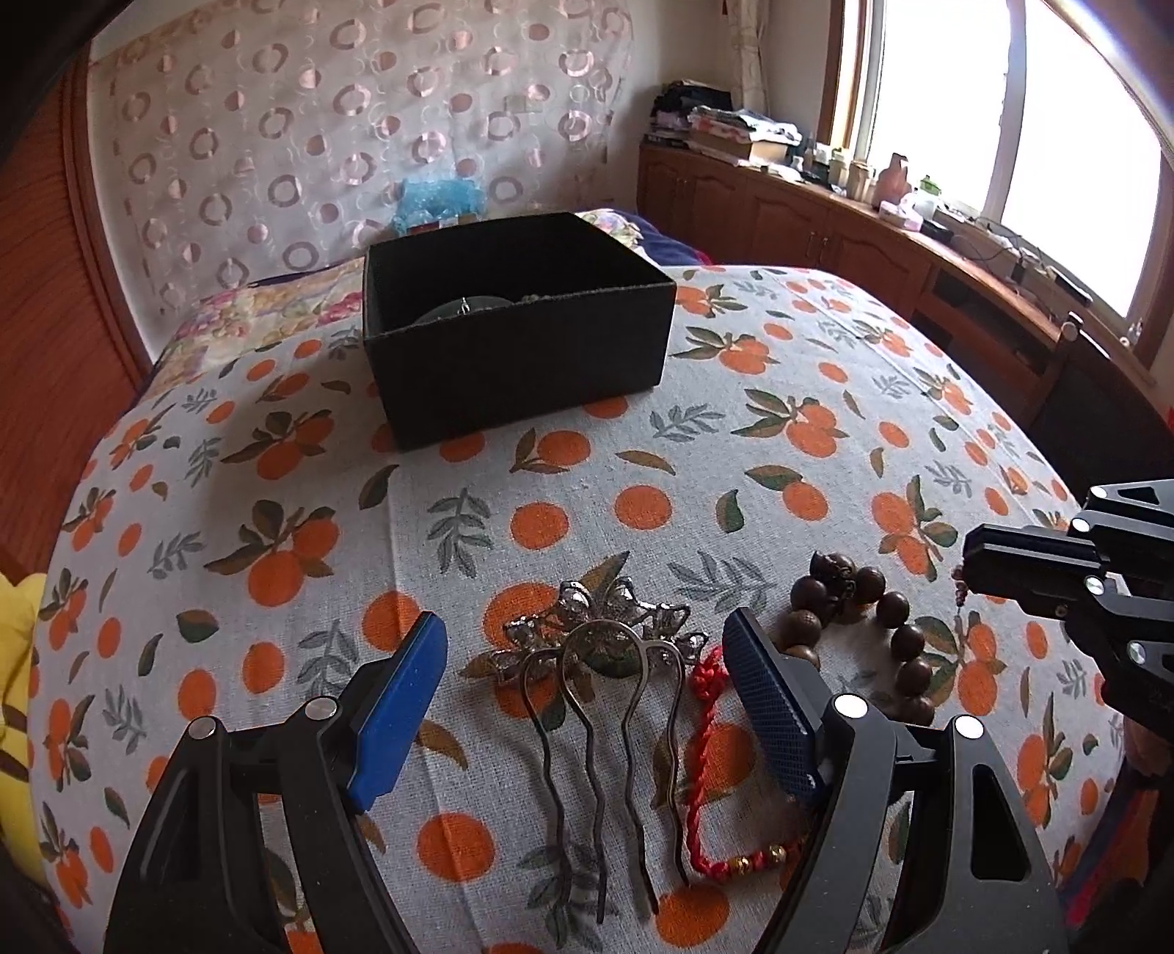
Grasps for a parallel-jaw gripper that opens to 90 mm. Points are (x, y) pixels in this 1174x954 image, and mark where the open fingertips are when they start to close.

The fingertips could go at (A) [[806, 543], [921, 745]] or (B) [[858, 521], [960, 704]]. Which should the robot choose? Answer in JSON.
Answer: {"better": "A", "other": "misses"}

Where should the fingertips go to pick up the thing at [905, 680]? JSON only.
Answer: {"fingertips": [[770, 583], [935, 667]]}

